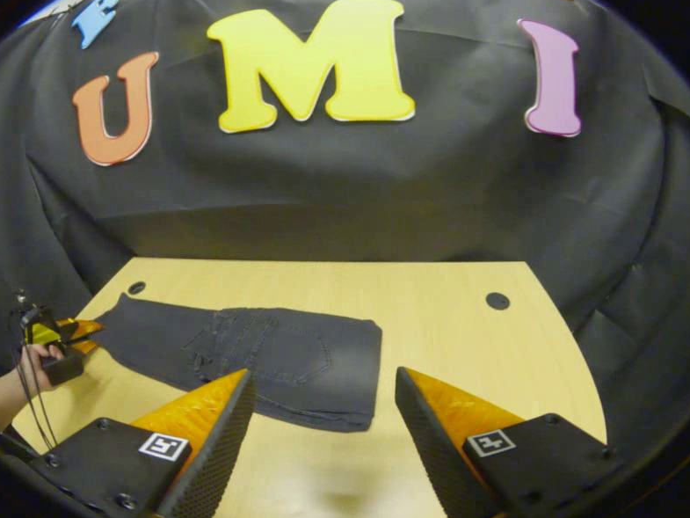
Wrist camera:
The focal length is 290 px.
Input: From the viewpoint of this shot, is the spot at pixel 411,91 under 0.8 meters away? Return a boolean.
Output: true
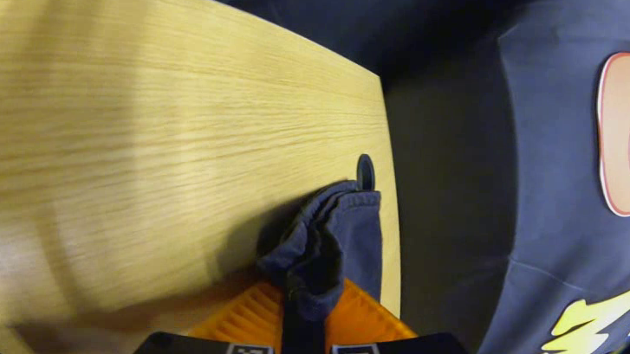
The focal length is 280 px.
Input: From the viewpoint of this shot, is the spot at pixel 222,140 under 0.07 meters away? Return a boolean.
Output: false
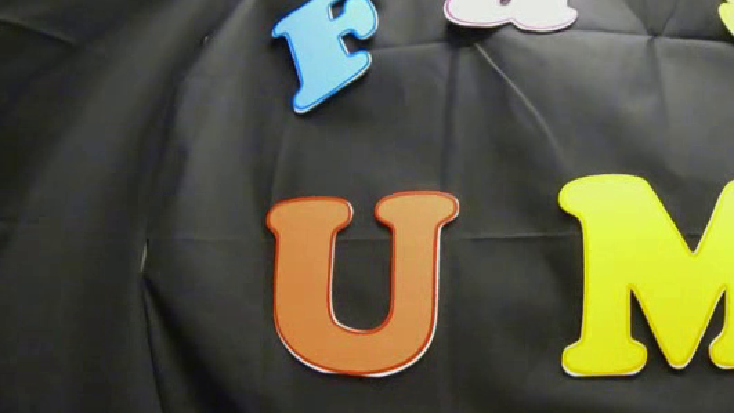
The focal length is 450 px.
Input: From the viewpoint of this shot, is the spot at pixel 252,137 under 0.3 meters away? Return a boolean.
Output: false
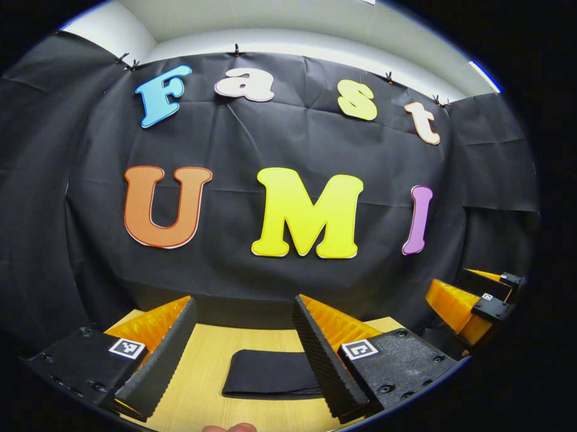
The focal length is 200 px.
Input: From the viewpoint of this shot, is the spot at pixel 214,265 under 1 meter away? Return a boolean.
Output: true
